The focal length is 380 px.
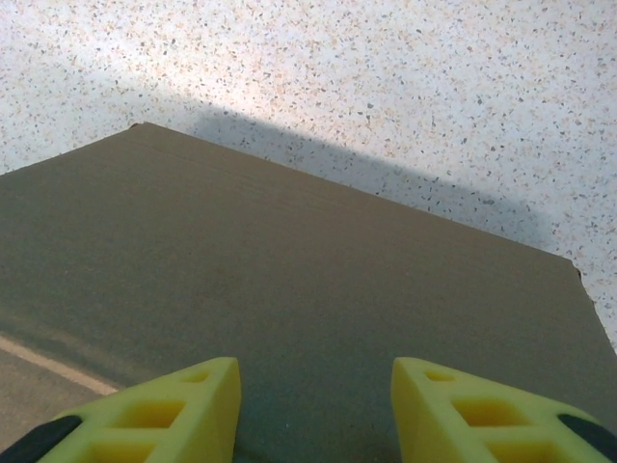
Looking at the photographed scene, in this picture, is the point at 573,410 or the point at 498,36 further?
the point at 498,36

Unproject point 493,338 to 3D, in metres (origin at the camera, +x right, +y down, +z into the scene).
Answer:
(0.069, 0.038, 0.140)

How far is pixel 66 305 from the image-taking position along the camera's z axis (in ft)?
0.39

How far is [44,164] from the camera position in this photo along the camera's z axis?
0.593 ft

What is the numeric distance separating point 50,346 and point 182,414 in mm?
68

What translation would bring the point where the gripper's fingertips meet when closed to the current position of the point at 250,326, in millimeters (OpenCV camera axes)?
(-21, -5, 32)

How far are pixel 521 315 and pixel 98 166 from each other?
20.7 cm

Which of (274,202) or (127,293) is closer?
(127,293)

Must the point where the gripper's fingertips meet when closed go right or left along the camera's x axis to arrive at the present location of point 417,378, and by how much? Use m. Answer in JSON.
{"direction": "right", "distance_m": 0.021}

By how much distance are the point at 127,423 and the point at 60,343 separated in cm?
5.6

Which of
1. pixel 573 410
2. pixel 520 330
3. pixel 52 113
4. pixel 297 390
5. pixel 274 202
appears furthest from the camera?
pixel 52 113

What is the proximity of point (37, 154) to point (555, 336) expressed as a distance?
14.61 inches

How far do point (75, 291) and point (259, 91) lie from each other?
21.4cm

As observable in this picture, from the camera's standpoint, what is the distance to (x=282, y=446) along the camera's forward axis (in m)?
0.10

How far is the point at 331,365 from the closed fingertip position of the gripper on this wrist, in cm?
2.6

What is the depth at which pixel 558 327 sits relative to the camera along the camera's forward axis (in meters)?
0.15

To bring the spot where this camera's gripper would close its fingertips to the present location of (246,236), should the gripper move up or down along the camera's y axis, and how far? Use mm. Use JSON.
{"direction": "up", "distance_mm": 34}

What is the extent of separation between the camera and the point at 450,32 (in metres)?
0.28

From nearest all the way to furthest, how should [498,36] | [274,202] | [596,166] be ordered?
[274,202]
[596,166]
[498,36]

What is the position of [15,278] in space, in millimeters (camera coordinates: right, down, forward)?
(-97, 14, 124)

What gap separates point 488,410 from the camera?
7.1cm

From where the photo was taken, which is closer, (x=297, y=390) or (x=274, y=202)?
(x=297, y=390)

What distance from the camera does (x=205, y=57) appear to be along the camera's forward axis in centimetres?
30.0

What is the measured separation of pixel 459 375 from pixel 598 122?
26.9 centimetres

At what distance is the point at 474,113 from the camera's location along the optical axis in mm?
269

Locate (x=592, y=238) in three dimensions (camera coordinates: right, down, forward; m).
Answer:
(0.187, 0.002, 0.247)

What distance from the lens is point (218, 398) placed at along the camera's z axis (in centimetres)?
7.5
